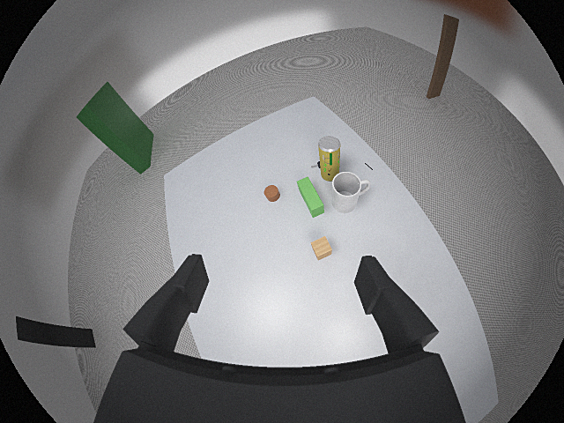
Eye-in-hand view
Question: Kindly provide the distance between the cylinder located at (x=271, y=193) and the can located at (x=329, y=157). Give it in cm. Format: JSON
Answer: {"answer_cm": 18.5}

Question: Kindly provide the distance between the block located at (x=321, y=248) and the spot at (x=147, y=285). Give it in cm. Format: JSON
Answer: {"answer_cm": 188.3}

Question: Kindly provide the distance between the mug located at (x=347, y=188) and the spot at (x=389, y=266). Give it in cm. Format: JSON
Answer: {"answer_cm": 22.8}

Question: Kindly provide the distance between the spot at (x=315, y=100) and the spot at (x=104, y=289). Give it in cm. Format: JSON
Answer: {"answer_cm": 298.4}

